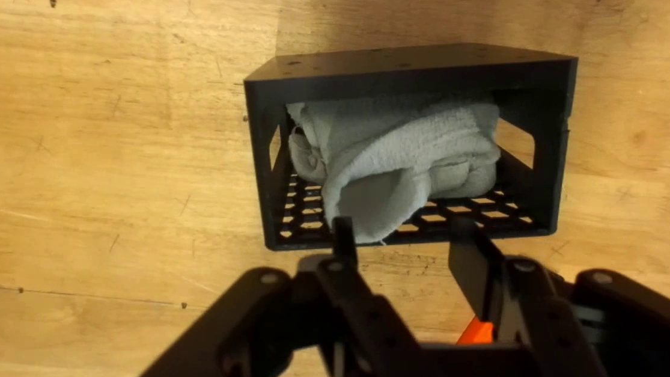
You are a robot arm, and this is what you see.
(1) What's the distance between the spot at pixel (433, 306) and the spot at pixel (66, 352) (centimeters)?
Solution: 32.3 cm
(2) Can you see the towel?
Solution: yes
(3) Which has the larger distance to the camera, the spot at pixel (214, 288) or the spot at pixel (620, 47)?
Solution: the spot at pixel (214, 288)
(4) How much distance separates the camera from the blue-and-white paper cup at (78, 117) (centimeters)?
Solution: not found
